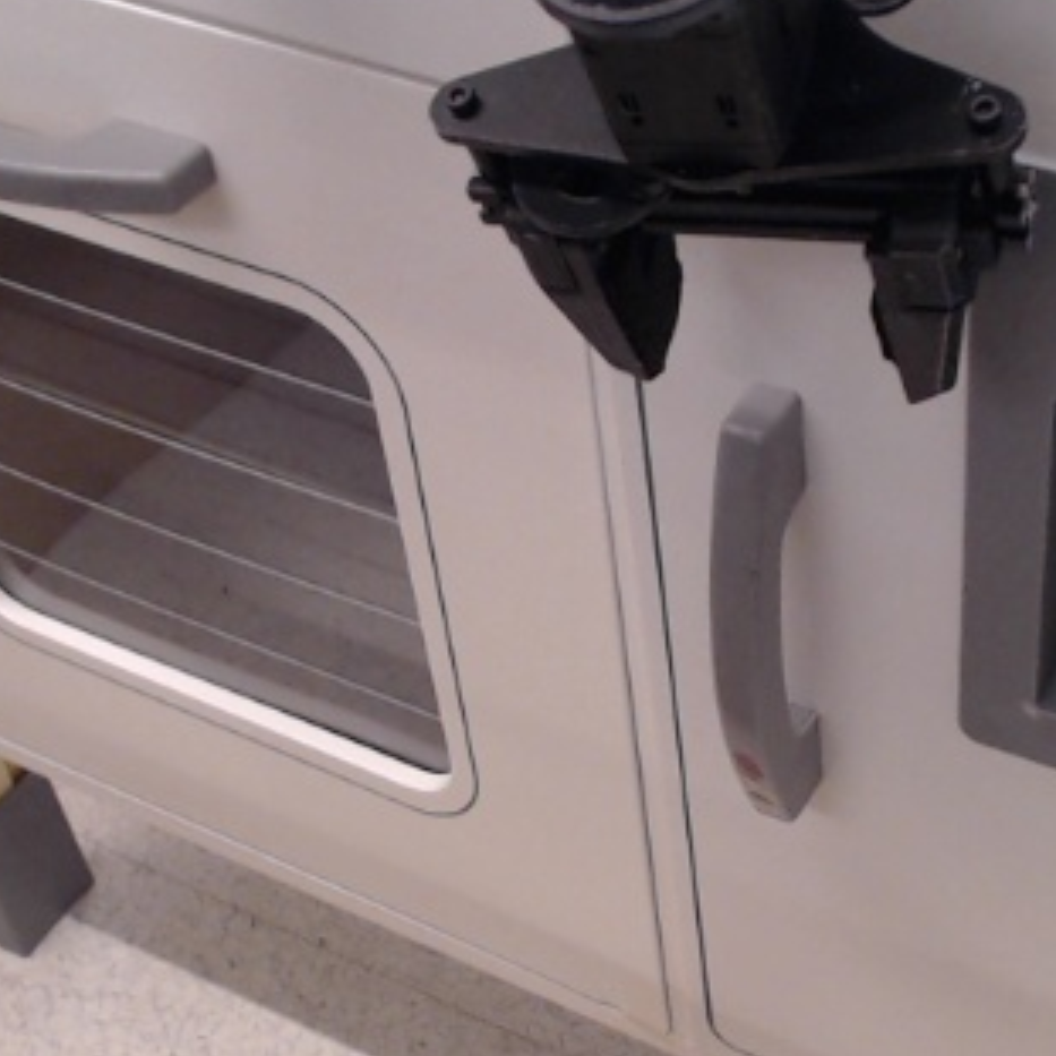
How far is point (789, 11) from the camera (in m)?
0.330
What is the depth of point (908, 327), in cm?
36.5
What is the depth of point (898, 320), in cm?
36.3
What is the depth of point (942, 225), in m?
0.344
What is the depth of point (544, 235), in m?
0.364
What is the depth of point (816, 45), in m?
0.346
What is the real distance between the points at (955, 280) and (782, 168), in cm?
3.6
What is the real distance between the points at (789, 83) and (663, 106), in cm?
2.2
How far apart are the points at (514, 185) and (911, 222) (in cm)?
7.3
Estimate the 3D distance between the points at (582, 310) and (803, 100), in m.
0.064
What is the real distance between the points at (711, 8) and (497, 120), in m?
0.068
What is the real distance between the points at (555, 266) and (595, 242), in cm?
0.9
